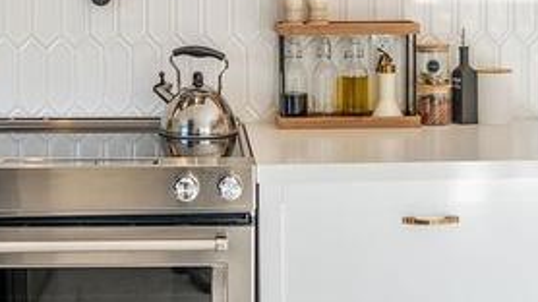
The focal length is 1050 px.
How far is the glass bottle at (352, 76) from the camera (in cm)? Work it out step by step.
Opposite edges: (352, 38), (355, 115)
True size ≈ 20.4 cm
Size in pixels = √((355 - 352)² + (115 - 38)²) = 77 px
Depth = focal length · true size / size in pixels = 1050 · 20.4 / 77 = 278.2 cm
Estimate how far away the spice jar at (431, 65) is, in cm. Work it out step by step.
Opposite edges: (433, 40), (433, 84)
True size ≈ 11.6 cm
Size in pixels = 84 - 40 = 44 px
Depth = focal length · true size / size in pixels = 1050 · 11.6 / 44 = 276.8 cm
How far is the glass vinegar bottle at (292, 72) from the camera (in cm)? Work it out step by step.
Opposite edges: (294, 38), (294, 116)
True size ≈ 20.6 cm
Size in pixels = 116 - 38 = 78 px
Depth = focal length · true size / size in pixels = 1050 · 20.6 / 78 = 277.3 cm
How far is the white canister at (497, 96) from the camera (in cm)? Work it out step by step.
Opposite edges: (494, 66), (496, 124)
True size ≈ 15.2 cm
Size in pixels = √((496 - 494)² + (124 - 66)²) = 58 px
Depth = focal length · true size / size in pixels = 1050 · 15.2 / 58 = 275.2 cm
